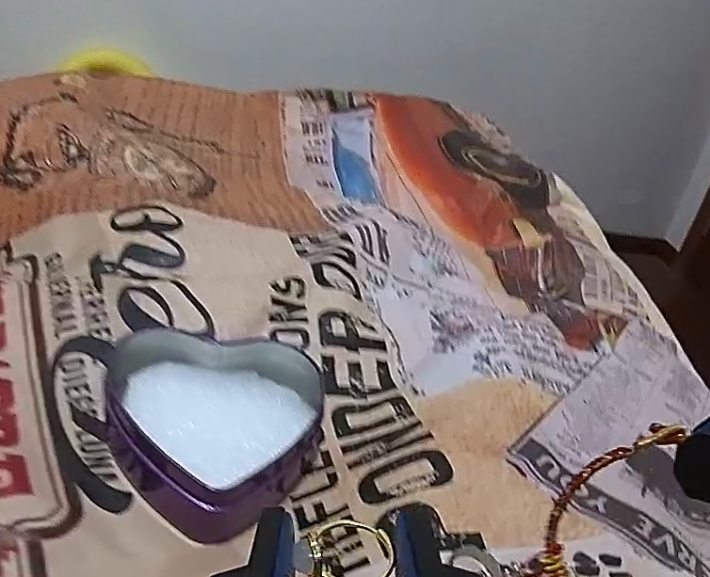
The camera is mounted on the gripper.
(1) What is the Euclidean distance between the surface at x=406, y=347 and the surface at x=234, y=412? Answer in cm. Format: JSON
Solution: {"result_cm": 14}
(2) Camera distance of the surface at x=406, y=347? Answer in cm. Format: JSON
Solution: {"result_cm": 36}
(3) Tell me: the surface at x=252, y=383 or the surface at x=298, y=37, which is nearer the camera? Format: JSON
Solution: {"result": "surface at x=252, y=383"}
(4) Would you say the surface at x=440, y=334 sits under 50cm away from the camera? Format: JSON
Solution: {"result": true}
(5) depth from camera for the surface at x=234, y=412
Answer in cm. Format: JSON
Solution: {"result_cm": 25}
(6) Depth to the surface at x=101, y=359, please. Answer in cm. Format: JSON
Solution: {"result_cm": 28}
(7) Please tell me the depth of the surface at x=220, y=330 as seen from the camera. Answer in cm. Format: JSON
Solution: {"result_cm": 31}
